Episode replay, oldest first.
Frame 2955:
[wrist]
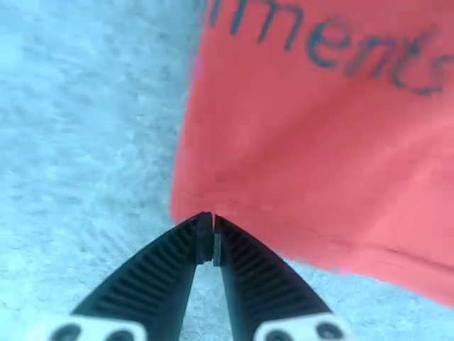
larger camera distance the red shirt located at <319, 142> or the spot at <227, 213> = spot at <227, 213>
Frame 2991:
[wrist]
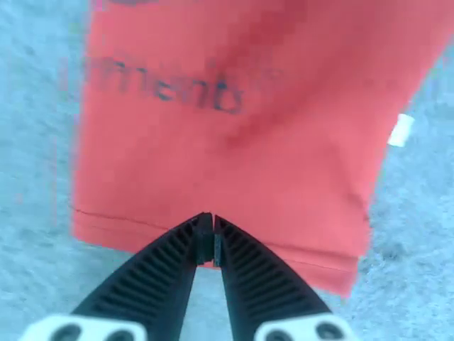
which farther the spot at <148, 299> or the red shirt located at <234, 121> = red shirt located at <234, 121>
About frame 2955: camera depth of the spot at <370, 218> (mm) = 139
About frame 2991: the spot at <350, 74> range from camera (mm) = 153
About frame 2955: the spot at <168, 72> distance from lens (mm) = 120
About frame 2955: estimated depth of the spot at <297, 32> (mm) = 108
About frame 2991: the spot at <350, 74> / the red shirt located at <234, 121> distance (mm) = 59
